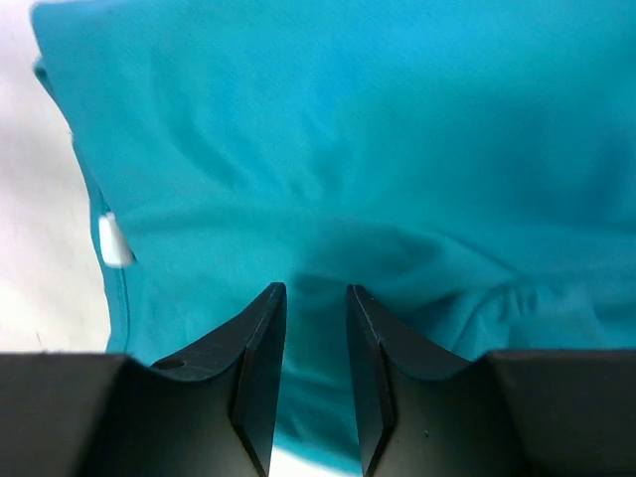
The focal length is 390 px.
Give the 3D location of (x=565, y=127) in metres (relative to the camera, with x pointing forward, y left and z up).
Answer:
(0.114, -0.074, 0.032)

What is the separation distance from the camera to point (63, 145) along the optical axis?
198mm

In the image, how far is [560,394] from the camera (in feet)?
0.101

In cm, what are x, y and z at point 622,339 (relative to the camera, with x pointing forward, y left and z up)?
(12.2, -9.7, -3.2)

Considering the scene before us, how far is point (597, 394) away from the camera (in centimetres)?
3.1

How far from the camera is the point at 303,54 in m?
0.136

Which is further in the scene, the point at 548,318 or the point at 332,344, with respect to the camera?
the point at 332,344

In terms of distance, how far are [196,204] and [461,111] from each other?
108 mm

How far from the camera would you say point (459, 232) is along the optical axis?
0.133 meters

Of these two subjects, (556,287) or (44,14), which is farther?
(44,14)

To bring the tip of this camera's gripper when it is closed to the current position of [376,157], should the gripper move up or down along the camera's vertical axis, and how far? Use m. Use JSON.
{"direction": "up", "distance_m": 0.047}

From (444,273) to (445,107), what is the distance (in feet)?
0.182

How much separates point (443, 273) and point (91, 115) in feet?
0.523

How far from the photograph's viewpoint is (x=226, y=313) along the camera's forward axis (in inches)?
6.87

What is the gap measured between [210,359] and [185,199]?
0.340 feet

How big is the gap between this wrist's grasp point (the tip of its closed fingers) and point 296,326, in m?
0.025

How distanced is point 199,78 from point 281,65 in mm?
33

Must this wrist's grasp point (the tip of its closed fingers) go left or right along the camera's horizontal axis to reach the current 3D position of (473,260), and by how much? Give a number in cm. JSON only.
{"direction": "right", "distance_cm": 5.6}

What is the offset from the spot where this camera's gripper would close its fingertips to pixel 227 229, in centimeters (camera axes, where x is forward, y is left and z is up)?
(1.4, 3.4, 2.2)

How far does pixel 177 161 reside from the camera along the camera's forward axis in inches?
6.34

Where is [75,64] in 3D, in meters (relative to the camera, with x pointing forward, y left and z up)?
(0.163, 0.101, 0.073)

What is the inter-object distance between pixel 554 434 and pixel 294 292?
0.135m

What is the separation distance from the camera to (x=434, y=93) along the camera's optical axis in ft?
0.407

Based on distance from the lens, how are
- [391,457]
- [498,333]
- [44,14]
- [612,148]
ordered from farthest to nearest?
[44,14]
[498,333]
[612,148]
[391,457]

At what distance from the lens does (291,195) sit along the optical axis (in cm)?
15.0

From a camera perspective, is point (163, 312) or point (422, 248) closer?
point (422, 248)

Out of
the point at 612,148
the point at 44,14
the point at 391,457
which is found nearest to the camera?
the point at 391,457
